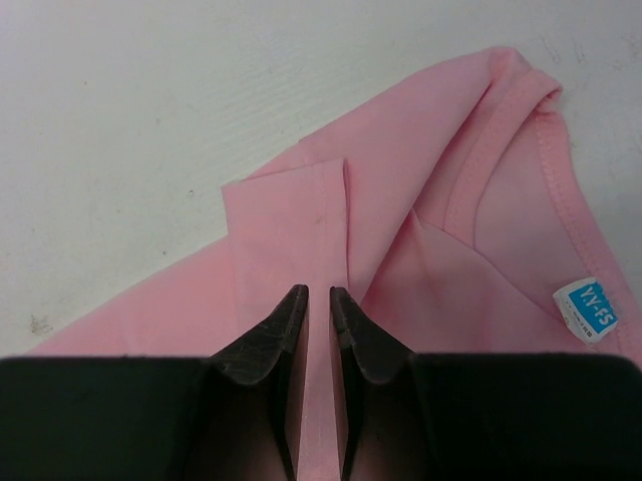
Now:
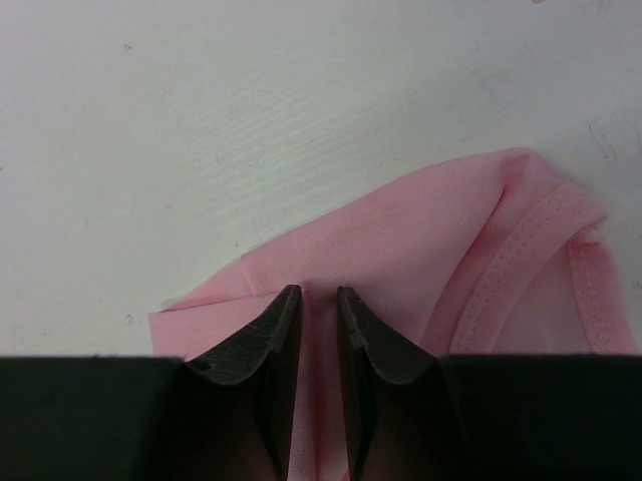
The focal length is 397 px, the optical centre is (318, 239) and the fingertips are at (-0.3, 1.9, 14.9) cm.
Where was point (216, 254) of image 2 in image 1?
[265, 139]
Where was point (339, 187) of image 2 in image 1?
[363, 87]
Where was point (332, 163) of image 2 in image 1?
[358, 70]
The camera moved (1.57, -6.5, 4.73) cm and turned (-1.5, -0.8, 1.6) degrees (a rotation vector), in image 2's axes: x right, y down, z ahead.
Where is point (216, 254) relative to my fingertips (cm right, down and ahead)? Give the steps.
Match in image 1: (265, 139)
Lens distortion: small
Corrected for the turn = (265, 139) rotated by (1.5, 0.8, -1.6) degrees = (267, 130)
Shift in y = 130 - 254 = -124 px
Pixels from centre = 130 - 239 = -109 px
Depth = (focal length * move down - pixels from centre * move ahead) / shift = (397 * (-6.5) - (-109) * 4.73) / (-124) = (-2580.5 - (-515.57)) / (-124) = -2064.93 / (-124) = 16.7 cm
Right of the camera = (x - centre x) * depth / focal length = (216 - 318) * 16.7 / 397 = -4.3 cm
Down from the camera = (y - centre y) * depth / focal length = (254 - 239) * 16.7 / 397 = 0.6 cm
Offset = (right, down, depth) - fingertips = (-4.3, 0.6, 16.7) - (-0.3, 1.9, 14.9) = (-4.0, -1.3, 1.8) cm
If I closed now, would that point be between the fingertips? no
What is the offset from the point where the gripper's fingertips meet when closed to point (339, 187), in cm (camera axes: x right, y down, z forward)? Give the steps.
Match in image 1: (363, 87)
Lens distortion: small
Corrected for the turn = (363, 87) rotated by (1.5, 0.8, -1.6) degrees = (365, 73)
Shift in y = 73 - 187 = -114 px
Pixels from centre = 73 - 239 = -166 px
Depth = (focal length * move down - pixels from centre * move ahead) / shift = (397 * (-6.5) - (-166) * 4.73) / (-114) = (-2580.5 - (-785.18)) / (-114) = -1795.32 / (-114) = 15.7 cm
Right of the camera = (x - centre x) * depth / focal length = (339 - 318) * 15.7 / 397 = 0.8 cm
Down from the camera = (y - centre y) * depth / focal length = (187 - 239) * 15.7 / 397 = -2.1 cm
Offset = (right, down, depth) - fingertips = (0.8, -2.1, 15.7) - (-0.3, 1.9, 14.9) = (1.1, -4.0, 0.8) cm
If I closed now, would that point be between the fingertips? no
